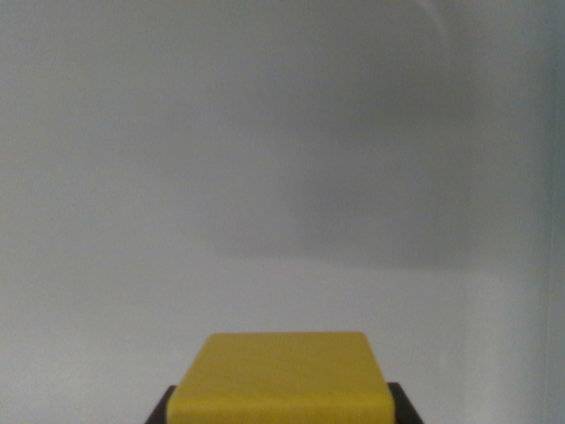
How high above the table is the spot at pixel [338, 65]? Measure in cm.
It's 0.0 centimetres up.

